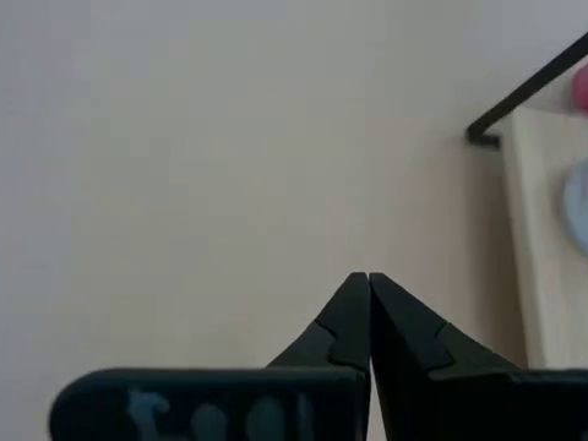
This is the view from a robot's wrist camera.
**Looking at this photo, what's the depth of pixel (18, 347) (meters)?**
approximately 0.178 m

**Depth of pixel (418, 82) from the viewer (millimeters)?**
approximately 267 mm

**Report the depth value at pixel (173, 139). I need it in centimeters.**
approximately 21.8 cm

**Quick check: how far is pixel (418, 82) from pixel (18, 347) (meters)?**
approximately 0.266 m

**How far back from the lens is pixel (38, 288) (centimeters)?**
approximately 18.6 cm

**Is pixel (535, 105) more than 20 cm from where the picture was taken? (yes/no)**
yes

